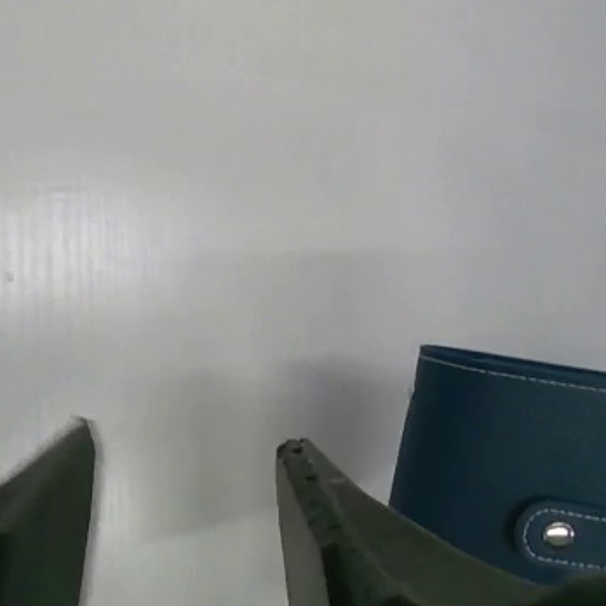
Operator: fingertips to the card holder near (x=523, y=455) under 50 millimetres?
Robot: no
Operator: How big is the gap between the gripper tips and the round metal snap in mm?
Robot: The gap is 135 millimetres.
